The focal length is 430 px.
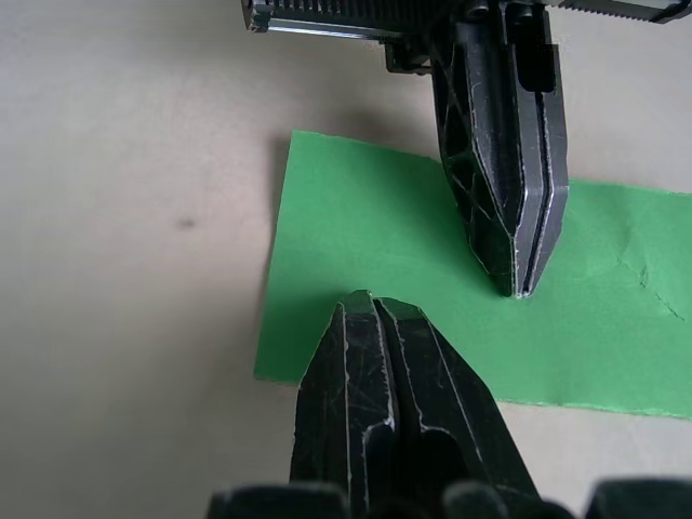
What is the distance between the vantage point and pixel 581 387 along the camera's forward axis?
10.8 cm

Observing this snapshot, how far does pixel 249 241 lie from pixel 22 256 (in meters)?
0.055

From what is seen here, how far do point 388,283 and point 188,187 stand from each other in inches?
2.48

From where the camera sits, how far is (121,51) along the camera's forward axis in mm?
139

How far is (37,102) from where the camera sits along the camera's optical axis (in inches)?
4.87

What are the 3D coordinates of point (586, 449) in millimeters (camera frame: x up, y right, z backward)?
(-47, 59, -103)

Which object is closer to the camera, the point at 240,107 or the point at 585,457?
the point at 585,457

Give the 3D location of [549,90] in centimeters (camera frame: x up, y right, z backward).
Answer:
(4.2, 5.2, -10.7)

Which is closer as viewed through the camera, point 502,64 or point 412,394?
point 412,394

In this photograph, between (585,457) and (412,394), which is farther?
(585,457)

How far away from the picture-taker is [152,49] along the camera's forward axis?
0.142 m

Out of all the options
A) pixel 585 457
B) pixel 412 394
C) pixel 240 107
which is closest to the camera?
pixel 412 394

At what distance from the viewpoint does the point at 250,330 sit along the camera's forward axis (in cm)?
10.4

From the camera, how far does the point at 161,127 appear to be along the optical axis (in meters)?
0.129

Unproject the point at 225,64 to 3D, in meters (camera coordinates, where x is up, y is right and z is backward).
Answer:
(0.066, -0.041, -0.143)

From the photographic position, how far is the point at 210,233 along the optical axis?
0.378 feet

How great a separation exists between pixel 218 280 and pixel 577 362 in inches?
3.81

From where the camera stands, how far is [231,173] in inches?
4.92

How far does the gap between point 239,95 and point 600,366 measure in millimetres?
134

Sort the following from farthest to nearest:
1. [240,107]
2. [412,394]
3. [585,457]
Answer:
[240,107]
[585,457]
[412,394]

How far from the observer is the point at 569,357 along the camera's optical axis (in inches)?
4.41

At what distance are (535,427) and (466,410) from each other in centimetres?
5.4

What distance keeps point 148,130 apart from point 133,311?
0.058 metres
